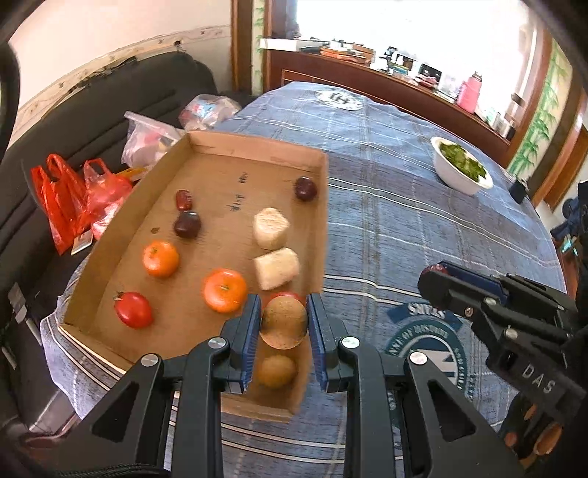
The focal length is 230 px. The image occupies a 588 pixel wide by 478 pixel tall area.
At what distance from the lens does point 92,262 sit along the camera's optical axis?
158 mm

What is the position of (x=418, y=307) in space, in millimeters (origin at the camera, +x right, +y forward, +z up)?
(143, 200, -71)

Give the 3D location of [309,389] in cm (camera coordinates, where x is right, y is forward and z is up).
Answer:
(2.2, 15.3, -12.0)

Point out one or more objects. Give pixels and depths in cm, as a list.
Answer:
- brown kiwi [283, 322]: 10.7 cm
- cardboard tray [257, 161]: 30.9 cm

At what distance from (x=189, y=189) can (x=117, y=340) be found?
196 millimetres

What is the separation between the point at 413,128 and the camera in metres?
0.471

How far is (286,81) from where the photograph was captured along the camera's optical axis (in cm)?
93.9

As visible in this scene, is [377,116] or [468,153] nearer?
[468,153]

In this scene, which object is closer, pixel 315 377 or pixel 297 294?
pixel 315 377

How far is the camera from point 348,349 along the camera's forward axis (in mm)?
74

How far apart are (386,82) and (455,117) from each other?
29.8 centimetres

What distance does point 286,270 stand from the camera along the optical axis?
0.186 meters

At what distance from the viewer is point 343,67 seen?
27.55 inches

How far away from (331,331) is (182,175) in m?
0.280

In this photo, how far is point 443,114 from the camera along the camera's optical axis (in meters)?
0.585

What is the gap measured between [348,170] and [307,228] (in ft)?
0.451

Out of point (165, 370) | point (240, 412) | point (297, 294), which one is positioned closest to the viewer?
point (165, 370)

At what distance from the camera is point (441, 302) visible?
102 millimetres
